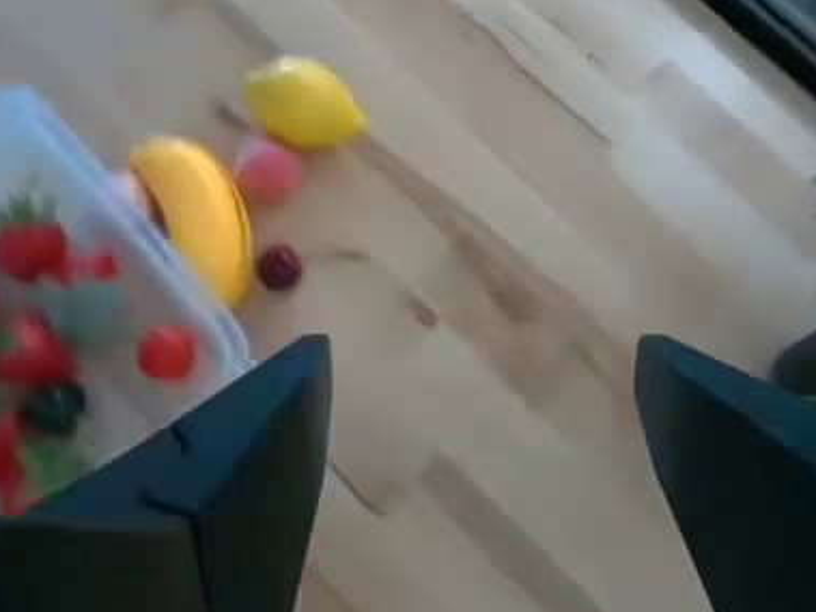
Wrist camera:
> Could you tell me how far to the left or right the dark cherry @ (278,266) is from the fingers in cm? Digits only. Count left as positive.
8
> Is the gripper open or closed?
The gripper is open, with a wide gap between its two dark fingers.
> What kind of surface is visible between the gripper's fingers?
It is a light wood surface with darker grain streaks.
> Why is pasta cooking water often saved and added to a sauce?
Its starch helps thicken the sauce and makes it cling to the pasta.
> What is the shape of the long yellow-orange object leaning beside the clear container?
Curved, like a crescent
